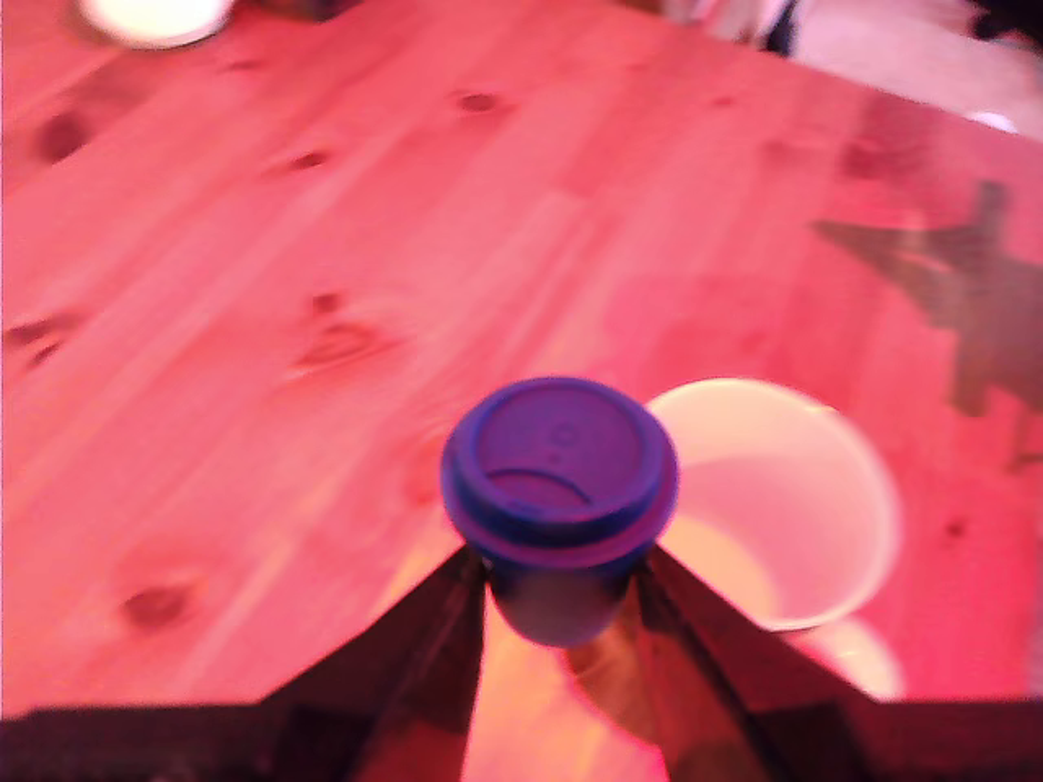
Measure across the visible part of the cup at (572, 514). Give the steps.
Real span ≈ 3.0 cm
Opposite edges: (447, 444), (643, 554)
Span in pixels = sqrt((643 - 447)^2 + (554 - 444)^2) = 225 px
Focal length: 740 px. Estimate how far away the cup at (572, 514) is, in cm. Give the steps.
Depth = focal length * real span / span in pixels = 740 * 3.0 / 225 = 9.9 cm
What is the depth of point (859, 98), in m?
0.477
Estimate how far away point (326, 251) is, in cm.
36.5
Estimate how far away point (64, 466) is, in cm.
28.8
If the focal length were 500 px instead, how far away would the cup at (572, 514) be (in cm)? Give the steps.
Depth = focal length * real span / span in pixels = 500 * 3.0 / 225 = 6.7 cm
